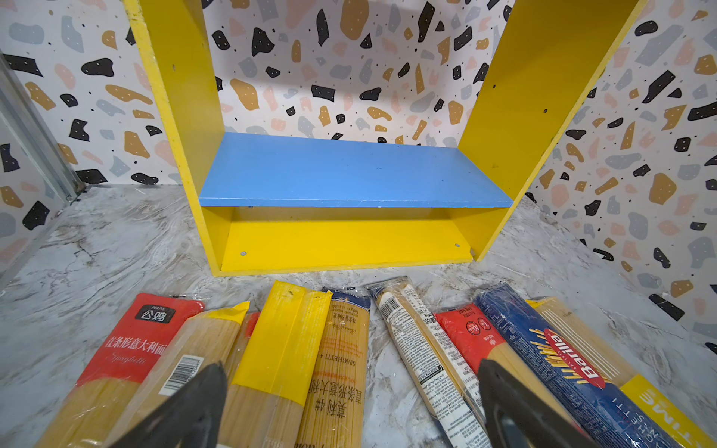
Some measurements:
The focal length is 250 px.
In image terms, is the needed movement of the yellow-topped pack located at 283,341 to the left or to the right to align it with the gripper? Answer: right
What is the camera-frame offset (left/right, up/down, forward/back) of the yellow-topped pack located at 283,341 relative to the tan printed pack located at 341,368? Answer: left 6.8 cm; up 3.5 cm; back 0.9 cm
